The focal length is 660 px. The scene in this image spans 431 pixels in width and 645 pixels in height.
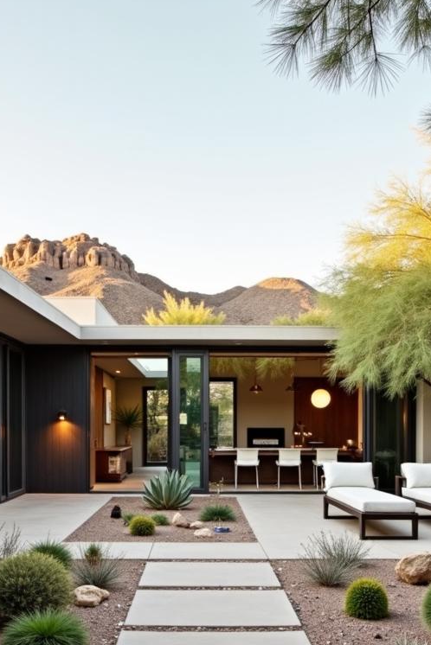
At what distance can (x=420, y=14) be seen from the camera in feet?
11.4

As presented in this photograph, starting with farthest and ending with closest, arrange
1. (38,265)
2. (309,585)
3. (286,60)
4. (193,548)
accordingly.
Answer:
(38,265) → (193,548) → (309,585) → (286,60)

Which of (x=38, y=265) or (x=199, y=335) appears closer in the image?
(x=199, y=335)

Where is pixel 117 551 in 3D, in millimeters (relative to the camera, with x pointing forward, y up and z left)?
(6465, -2322, 997)

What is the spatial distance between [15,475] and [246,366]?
6801 mm

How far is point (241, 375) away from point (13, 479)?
6.74 metres

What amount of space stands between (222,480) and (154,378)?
4104 millimetres

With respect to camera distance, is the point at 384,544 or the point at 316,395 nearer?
the point at 384,544

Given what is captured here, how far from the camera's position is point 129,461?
679 inches

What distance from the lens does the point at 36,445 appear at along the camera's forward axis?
12530 mm

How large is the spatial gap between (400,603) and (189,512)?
16.7ft

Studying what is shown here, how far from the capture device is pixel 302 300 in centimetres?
5043

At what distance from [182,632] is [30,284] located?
49.1 m

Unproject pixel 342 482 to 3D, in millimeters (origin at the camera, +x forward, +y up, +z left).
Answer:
(9542, -2352, -1855)

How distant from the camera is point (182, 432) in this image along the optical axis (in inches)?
490

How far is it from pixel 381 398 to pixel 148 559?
7.92m

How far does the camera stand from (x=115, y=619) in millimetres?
4193

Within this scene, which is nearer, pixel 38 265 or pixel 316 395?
pixel 316 395

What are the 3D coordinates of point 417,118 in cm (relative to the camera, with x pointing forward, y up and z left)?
(375, 107, -108)

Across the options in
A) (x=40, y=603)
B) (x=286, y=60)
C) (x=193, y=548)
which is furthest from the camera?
(x=193, y=548)

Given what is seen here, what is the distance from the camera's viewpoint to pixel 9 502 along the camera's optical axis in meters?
11.0

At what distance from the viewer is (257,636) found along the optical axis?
3814 millimetres

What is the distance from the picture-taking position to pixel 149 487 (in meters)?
9.67
